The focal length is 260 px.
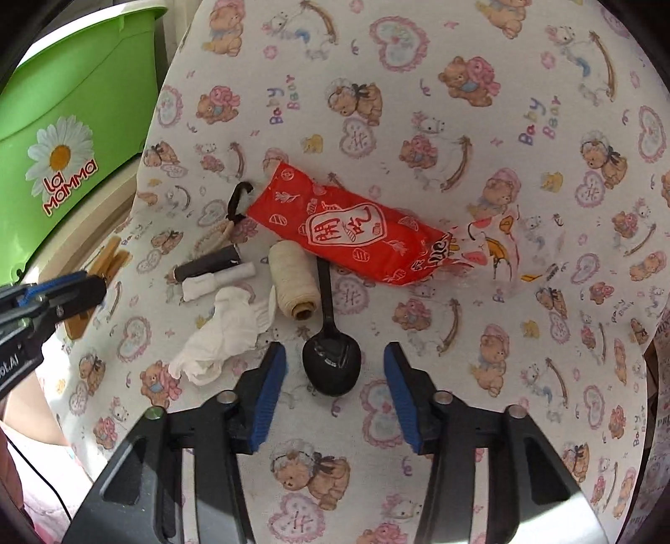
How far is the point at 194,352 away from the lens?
0.115 metres

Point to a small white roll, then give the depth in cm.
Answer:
(218, 280), 15.7 cm

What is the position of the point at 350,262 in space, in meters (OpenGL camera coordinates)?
(0.010, 0.013, -0.167)

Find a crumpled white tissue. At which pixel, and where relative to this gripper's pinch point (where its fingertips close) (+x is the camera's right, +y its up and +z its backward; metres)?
[222, 335], offset (-0.059, 0.009, 0.008)

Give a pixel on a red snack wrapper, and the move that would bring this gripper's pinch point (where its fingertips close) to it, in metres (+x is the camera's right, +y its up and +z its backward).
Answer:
(348, 230), offset (0.008, 0.071, -0.041)

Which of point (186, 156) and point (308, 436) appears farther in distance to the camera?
point (186, 156)

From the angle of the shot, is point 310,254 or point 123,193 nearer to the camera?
point 310,254

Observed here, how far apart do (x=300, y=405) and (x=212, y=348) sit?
2.08 inches

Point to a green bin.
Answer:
(76, 96)

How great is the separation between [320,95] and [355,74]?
0.094 feet

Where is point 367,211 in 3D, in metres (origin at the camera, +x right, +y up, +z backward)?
(0.023, 0.049, -0.175)

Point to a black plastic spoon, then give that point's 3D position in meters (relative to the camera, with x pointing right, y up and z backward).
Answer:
[331, 356], at (-0.002, -0.036, -0.122)

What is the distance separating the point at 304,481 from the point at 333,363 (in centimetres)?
6.1

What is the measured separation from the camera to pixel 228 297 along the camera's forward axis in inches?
5.58

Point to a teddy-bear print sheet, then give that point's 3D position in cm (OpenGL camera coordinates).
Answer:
(482, 293), at (10.4, -0.8, -16.0)

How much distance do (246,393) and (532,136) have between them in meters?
0.189

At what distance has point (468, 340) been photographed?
0.454 feet

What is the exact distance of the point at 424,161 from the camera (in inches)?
5.58

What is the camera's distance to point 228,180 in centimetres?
20.4

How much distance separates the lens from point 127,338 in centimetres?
13.3

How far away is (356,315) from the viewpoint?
150 mm

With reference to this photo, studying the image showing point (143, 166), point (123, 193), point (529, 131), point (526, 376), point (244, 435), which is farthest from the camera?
point (123, 193)

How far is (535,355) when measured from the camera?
5.05 inches
